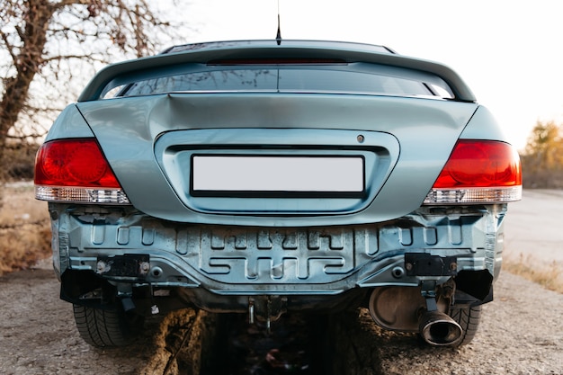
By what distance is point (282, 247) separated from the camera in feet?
6.06

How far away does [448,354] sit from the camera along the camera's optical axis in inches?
101

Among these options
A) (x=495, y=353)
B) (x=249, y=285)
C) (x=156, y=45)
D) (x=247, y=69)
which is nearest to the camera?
(x=249, y=285)

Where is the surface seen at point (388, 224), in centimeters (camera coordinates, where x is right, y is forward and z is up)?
(42, 186, -14)

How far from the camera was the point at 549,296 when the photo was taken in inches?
160

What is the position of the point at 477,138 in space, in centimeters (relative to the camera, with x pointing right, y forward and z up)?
(77, 187, 19)

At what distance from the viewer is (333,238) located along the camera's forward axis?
1853 mm

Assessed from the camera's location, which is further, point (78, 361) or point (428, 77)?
point (78, 361)

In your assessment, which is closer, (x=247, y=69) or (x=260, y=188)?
(x=260, y=188)

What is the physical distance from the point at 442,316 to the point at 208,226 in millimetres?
990

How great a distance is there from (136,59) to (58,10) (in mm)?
4820

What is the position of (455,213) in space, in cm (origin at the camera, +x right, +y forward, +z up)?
(68, 187, -10)

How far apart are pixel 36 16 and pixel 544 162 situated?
44.1 metres

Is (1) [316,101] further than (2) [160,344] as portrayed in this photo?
No

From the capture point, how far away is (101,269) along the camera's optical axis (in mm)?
1818

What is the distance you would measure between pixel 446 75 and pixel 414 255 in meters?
0.84

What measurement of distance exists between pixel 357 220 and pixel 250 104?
0.61 meters

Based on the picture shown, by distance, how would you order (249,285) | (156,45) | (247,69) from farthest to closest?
(156,45)
(247,69)
(249,285)

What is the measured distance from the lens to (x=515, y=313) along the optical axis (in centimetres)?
349

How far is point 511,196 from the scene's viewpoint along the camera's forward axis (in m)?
1.90

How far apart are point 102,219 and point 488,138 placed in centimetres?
156

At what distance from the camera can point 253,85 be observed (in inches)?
82.4

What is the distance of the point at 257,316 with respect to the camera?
1.95 m
